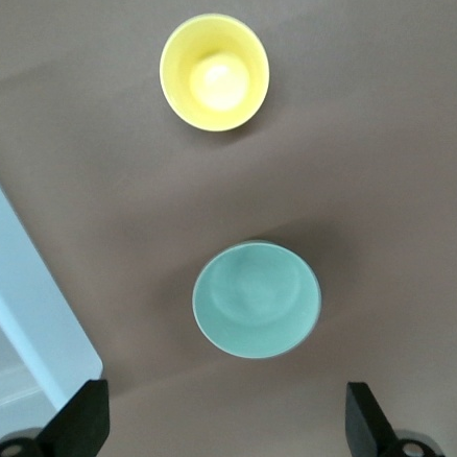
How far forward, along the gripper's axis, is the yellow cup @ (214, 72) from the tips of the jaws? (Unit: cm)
19.5 centimeters
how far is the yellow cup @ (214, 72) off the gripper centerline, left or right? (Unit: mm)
Left by 24 millimeters
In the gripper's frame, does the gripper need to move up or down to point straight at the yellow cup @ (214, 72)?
Up
